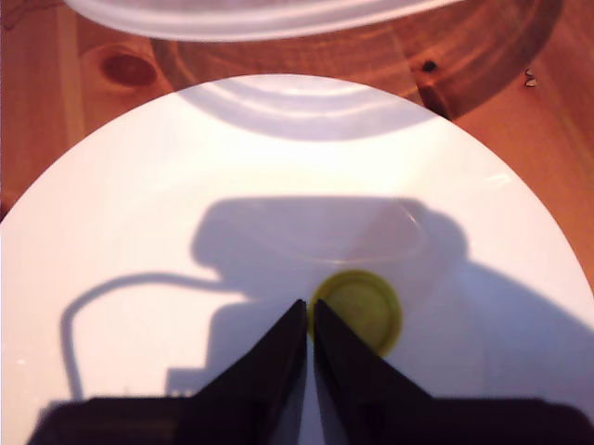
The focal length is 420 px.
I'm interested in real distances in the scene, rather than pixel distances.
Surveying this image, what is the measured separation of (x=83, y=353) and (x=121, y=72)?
0.121 metres

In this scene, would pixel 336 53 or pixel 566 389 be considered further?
pixel 336 53

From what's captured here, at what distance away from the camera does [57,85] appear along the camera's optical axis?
0.620 ft

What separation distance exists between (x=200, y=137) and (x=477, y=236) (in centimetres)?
10.6

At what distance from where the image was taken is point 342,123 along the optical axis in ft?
0.522

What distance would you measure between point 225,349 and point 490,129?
13.2 cm

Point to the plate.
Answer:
(139, 232)

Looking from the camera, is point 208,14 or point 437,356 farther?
point 437,356

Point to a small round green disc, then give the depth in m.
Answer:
(357, 311), 0.143 m

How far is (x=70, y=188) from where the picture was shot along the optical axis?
6.06 inches

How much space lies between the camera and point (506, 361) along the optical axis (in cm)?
13.1

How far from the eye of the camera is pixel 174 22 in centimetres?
7.9

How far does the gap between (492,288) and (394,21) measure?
125mm

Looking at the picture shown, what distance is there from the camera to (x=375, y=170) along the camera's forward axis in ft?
0.510

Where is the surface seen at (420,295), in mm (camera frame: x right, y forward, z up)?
(40, 143, -25)

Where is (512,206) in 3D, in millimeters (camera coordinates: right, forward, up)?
(70, 141, 5)

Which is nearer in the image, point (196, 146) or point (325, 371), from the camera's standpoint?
point (325, 371)

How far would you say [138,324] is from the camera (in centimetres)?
14.7

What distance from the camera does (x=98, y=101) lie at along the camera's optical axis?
18.5cm
